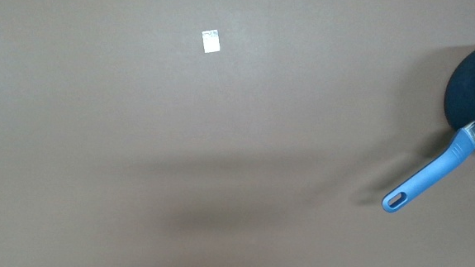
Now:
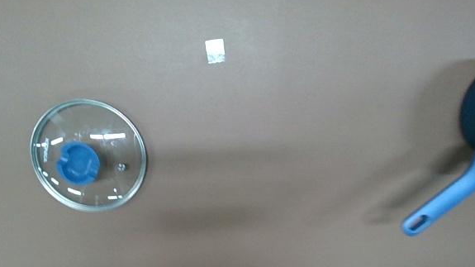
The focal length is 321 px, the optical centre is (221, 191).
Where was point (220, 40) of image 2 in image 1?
[216, 31]
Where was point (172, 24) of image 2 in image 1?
[171, 17]
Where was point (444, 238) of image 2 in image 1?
[430, 220]
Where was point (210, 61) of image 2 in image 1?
[206, 50]
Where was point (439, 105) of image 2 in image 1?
[424, 91]
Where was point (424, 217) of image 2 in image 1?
[402, 195]
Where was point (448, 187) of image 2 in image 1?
[426, 166]
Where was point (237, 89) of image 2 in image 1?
[231, 76]
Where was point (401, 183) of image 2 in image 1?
[388, 166]
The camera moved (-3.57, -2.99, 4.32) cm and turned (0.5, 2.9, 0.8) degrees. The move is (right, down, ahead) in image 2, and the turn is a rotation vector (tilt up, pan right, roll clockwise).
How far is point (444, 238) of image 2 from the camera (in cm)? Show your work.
Same point in image 1: (430, 220)
Lens distortion: small
Without the rotation = (430, 220) rotated by (-0.5, -2.9, -0.8) degrees = (408, 219)
Disparity in x = 408 − 444 = -36 px
Pixels from centre = 408 − 221 = 187 px
Depth = (focal length × move right − pixels from centre × move ahead) / disparity = (321 × (-3.57) − 187 × 4.32) / (-36) = (-1145.97 − 807.84) / (-36) = -1953.81 / (-36) = 54.3 cm
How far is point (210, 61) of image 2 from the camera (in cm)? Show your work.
Same point in image 1: (206, 50)
Lens distortion: small
Without the rotation = (206, 50) rotated by (-0.5, -2.9, -0.8) degrees = (188, 53)
Disparity in x = 188 − 210 = -22 px
Pixels from centre = 188 − 221 = -33 px
Depth = (focal length × move right − pixels from centre × move ahead) / disparity = (321 × (-3.57) − (-33) × 4.32) / (-22) = (-1145.97 − (-142.56)) / (-22) = -1003.41 / (-22) = 45.6 cm
